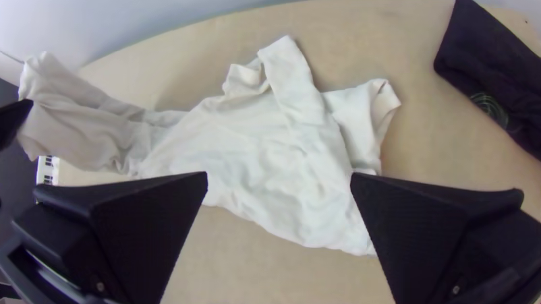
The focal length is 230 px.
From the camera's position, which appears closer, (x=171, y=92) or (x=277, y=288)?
(x=277, y=288)

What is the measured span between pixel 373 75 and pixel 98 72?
66.8cm

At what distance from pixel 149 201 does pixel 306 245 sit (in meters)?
0.203

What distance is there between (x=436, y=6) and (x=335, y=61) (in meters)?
0.192

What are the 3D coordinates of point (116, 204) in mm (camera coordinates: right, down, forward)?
(-41, 15, 51)

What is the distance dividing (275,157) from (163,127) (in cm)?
18.8

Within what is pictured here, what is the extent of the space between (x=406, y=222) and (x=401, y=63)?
247 mm

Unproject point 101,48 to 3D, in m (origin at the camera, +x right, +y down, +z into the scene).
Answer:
(-0.500, -0.275, 0.491)

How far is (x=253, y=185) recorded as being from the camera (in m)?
0.272

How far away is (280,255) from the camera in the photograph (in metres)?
0.261

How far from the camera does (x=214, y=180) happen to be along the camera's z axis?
28.4cm

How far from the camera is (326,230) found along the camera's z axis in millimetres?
225

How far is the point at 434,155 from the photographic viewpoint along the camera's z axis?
215 millimetres

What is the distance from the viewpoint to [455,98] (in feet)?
0.685

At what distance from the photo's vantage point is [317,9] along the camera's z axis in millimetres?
288

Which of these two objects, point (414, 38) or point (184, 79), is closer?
point (414, 38)

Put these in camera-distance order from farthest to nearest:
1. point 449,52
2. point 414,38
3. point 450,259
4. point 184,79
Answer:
point 184,79
point 414,38
point 449,52
point 450,259

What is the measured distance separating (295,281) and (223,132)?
8.25 inches

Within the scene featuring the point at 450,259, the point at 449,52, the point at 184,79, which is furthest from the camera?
the point at 184,79

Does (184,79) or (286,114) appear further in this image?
(184,79)

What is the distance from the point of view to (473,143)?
0.641 feet

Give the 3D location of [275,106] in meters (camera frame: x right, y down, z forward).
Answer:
(0.006, -0.055, 0.277)

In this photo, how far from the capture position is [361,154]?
215 mm
